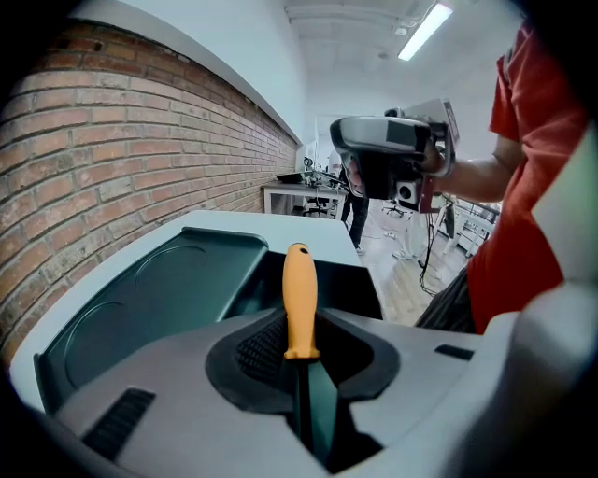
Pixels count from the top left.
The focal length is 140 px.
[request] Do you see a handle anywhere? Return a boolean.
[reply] True
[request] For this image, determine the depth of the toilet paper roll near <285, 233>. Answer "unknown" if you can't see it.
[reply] unknown
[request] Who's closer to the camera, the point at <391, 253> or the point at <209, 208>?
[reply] The point at <209, 208> is nearer.
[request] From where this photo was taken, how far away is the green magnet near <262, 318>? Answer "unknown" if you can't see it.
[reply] unknown
